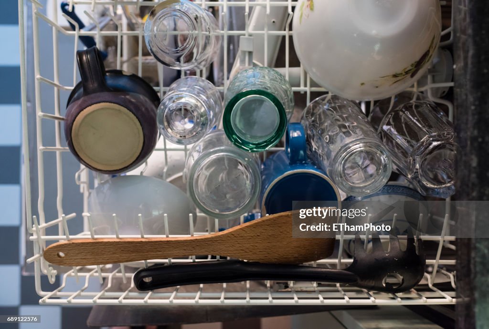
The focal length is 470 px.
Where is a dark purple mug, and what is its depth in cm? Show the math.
Pixel: (110, 117)
Endpoints: (95, 46), (122, 171)
Size in the image = √((122 - 95)² + (171 - 46)²) = 128 px
Physical size ≈ 13.5 cm
Distance from the camera = focal length × physical size / size in the image = 470 × 13.5 / 128 = 49.6 cm
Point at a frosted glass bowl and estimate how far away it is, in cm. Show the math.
Pixel: (139, 202)
Endpoints: (88, 203), (194, 209)
Size in the image = √((194 - 88)² + (209 - 203)²) = 106 px
Physical size ≈ 11.8 cm
Distance from the camera = focal length × physical size / size in the image = 470 × 11.8 / 106 = 52.3 cm
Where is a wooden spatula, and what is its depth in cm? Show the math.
Pixel: (222, 243)
Endpoints: (43, 255), (332, 238)
Size in the image = √((332 - 43)² + (255 - 238)²) = 289 px
Physical size ≈ 30.1 cm
Distance from the camera = focal length × physical size / size in the image = 470 × 30.1 / 289 = 49.0 cm
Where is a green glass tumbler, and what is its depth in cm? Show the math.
Pixel: (257, 108)
Endpoints: (247, 149), (268, 67)
Size in the image = √((268 - 247)² + (149 - 67)²) = 85 px
Physical size ≈ 8.3 cm
Distance from the camera = focal length × physical size / size in the image = 470 × 8.3 / 85 = 45.9 cm
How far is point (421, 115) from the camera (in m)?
0.53
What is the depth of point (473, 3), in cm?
39.2
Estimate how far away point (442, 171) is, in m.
0.49
